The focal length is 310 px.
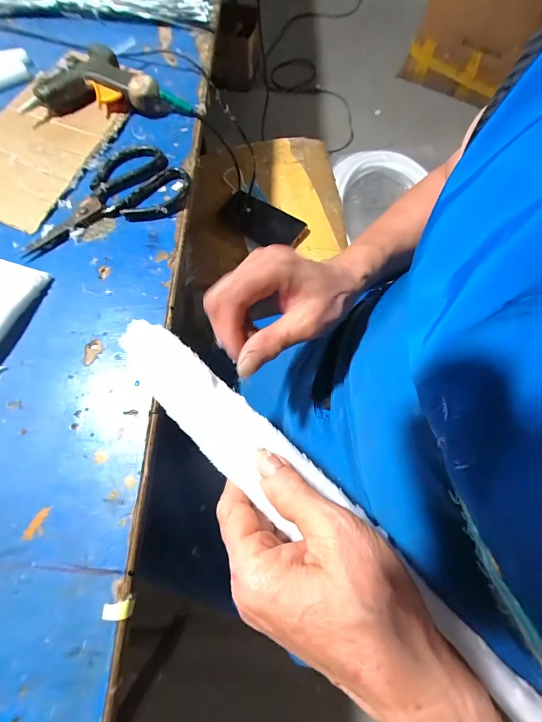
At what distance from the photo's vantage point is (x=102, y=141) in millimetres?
368

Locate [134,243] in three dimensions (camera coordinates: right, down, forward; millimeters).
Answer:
(-142, -122, 322)

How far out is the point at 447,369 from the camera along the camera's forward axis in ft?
0.44

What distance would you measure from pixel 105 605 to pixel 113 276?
270 mm

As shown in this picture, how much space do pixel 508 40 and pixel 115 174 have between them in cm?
159.5

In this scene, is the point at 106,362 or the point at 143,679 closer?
the point at 106,362

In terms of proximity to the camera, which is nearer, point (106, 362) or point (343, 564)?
point (343, 564)

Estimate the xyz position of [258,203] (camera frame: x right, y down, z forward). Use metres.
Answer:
(-0.024, -0.308, 0.606)

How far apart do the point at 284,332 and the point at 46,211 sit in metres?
0.31

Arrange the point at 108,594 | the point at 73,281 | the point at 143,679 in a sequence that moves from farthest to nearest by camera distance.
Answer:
the point at 143,679
the point at 73,281
the point at 108,594

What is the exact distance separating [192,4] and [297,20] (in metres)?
1.40

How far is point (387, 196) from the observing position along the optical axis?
1211mm

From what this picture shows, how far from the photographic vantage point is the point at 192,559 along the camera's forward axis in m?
0.36

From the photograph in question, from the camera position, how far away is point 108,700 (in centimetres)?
19.5

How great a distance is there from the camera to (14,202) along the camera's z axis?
0.33 meters

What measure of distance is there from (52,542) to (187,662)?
2.412ft

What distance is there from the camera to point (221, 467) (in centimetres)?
17.2

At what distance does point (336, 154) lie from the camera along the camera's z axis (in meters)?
1.24

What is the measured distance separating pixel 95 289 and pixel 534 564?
357mm

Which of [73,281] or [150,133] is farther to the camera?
[150,133]

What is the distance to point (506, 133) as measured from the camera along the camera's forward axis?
6.30 inches

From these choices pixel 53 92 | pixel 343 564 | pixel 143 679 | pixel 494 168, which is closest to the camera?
pixel 343 564

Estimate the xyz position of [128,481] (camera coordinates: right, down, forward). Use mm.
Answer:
(-110, 93, 240)
